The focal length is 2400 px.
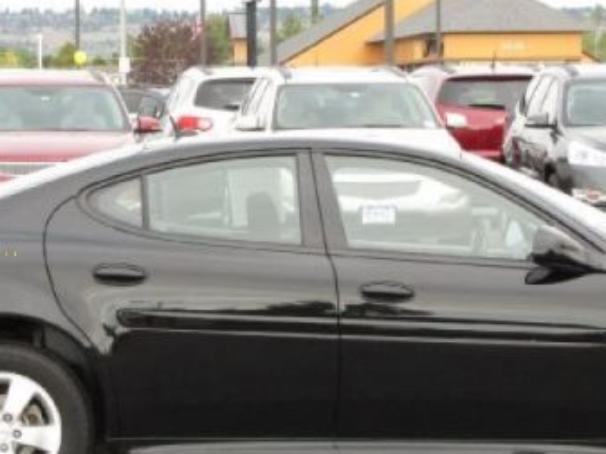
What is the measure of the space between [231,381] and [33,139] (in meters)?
14.6

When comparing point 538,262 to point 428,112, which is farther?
point 428,112

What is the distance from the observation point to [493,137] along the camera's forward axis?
29.2 metres

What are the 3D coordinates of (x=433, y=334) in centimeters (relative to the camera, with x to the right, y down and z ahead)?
(48, 39, 882)

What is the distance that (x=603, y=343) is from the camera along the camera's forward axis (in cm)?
881

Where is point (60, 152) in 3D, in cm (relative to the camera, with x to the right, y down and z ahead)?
(-230, -71, 2281)

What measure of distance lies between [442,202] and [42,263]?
1.51m

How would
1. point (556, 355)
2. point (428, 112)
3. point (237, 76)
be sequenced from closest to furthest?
point (556, 355), point (428, 112), point (237, 76)

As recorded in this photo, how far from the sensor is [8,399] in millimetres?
8804

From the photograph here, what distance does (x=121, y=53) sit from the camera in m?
62.3

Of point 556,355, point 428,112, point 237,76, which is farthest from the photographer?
point 237,76

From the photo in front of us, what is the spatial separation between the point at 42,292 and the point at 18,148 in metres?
14.1

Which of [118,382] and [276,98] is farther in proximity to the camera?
[276,98]

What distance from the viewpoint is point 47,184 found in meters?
9.15

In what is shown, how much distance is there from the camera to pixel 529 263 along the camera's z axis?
8.94m

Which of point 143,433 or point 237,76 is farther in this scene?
point 237,76

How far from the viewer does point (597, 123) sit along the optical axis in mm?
23002

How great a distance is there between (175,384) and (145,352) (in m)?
0.16

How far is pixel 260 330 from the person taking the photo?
8847mm

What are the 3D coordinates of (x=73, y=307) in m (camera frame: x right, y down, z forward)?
(-0.85, 0.29, 8.87)

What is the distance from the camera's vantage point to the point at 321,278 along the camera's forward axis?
8.88 m

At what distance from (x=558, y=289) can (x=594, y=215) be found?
534 millimetres

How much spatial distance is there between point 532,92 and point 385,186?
1621 centimetres
